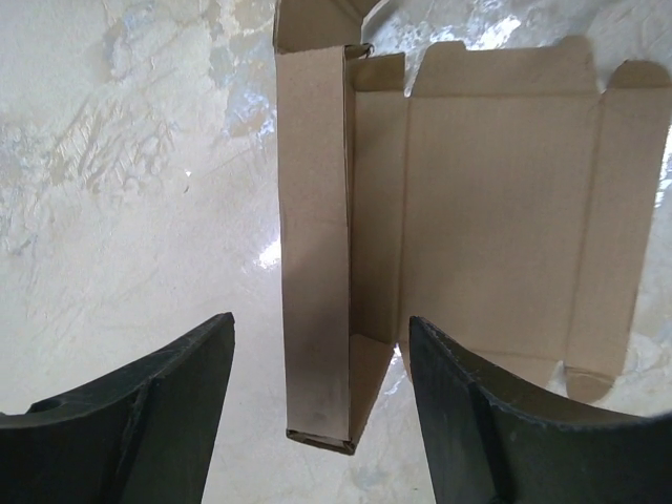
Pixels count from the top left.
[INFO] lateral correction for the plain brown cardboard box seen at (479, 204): right
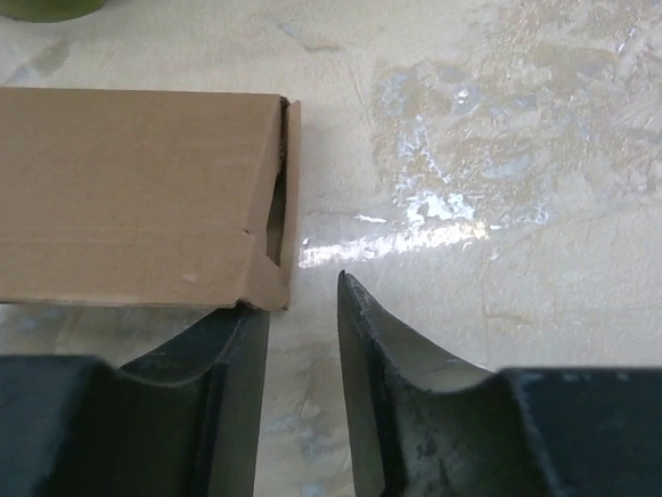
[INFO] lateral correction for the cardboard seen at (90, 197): left
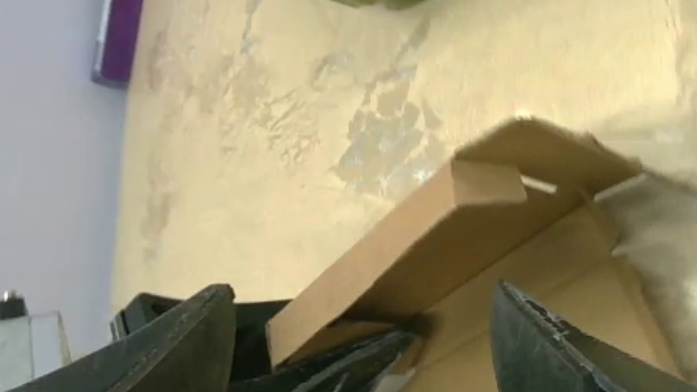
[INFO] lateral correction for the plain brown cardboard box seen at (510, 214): right
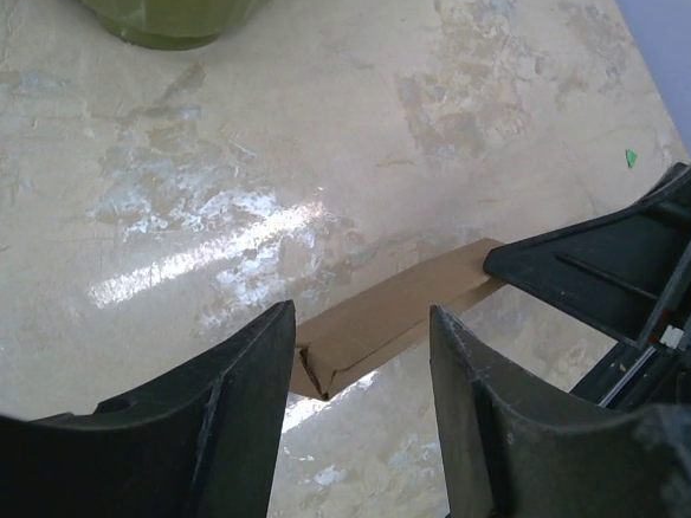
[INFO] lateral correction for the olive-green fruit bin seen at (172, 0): left
